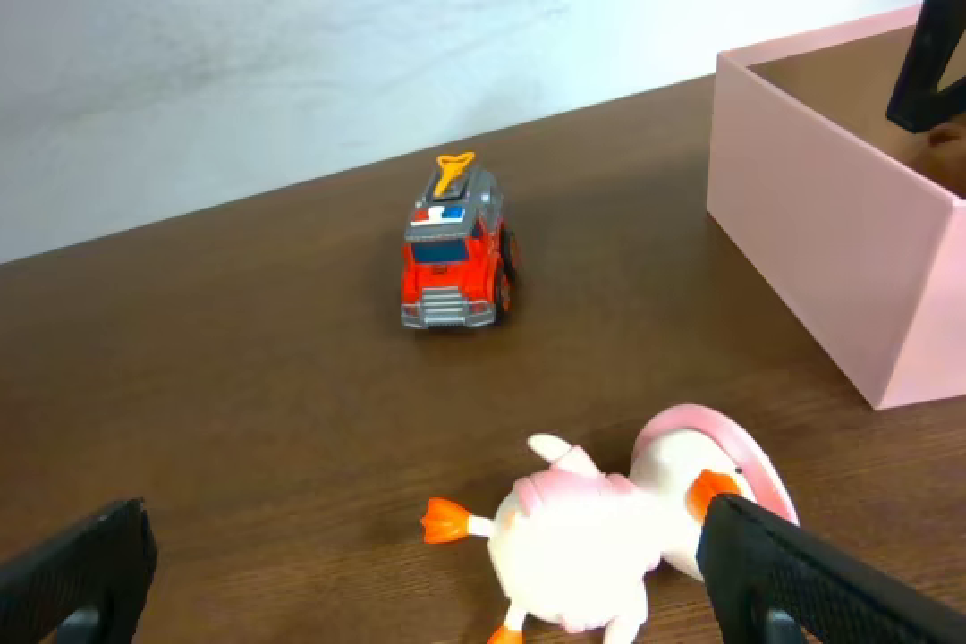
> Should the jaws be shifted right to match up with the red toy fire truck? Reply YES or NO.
YES.
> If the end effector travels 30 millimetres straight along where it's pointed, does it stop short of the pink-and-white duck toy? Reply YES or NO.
YES.
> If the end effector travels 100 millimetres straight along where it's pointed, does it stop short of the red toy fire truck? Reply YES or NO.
YES.
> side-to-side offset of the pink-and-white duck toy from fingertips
Probably 52 millimetres to the right.
